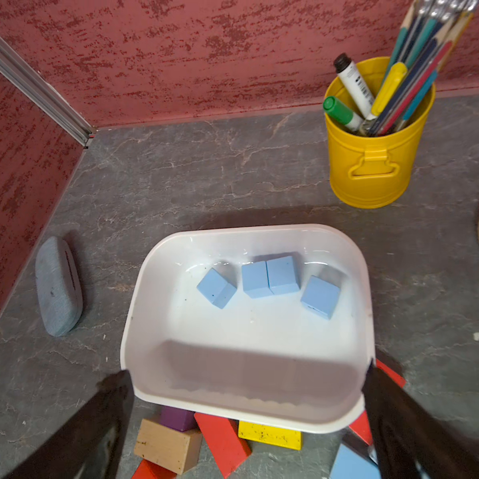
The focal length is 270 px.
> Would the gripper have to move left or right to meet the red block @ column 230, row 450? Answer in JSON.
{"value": "left"}
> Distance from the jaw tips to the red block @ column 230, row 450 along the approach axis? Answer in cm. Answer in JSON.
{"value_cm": 8.1}
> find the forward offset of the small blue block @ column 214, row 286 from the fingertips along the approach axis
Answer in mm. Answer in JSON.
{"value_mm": 191}
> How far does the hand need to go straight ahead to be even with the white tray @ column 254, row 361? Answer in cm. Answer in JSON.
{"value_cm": 14.1}
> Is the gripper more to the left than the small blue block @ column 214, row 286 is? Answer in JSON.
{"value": false}
